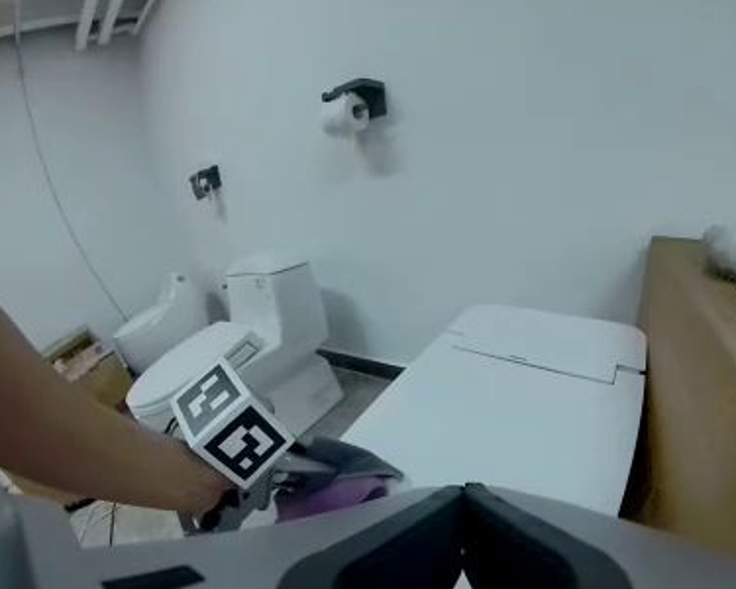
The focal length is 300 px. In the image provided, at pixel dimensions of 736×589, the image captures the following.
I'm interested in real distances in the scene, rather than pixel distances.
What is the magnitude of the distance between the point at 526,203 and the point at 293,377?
3.253 ft

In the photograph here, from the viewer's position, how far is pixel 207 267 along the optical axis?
2153 millimetres

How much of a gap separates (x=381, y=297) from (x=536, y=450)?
878 mm

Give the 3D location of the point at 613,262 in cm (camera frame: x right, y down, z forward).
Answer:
(58.5, -10.2, 56.5)

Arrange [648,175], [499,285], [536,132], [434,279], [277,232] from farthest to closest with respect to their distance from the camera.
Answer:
[277,232]
[434,279]
[499,285]
[536,132]
[648,175]

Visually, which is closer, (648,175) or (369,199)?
(648,175)

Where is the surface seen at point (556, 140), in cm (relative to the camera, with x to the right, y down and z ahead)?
(41.0, -38.3, 57.3)

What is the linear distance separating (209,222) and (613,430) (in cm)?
215.6

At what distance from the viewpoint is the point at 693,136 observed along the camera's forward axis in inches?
14.03

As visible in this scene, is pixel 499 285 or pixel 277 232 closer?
pixel 499 285

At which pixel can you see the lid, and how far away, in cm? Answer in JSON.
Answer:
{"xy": [523, 385], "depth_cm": 39.5}

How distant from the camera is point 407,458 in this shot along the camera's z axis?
0.350 metres

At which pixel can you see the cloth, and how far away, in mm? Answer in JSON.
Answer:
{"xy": [324, 476], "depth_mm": 318}

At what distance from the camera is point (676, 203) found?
42.4cm

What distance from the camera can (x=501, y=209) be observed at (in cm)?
72.3

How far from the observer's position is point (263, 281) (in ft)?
3.430

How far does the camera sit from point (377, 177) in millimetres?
952

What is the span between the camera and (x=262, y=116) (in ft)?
3.970

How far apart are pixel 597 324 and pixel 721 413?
384 mm
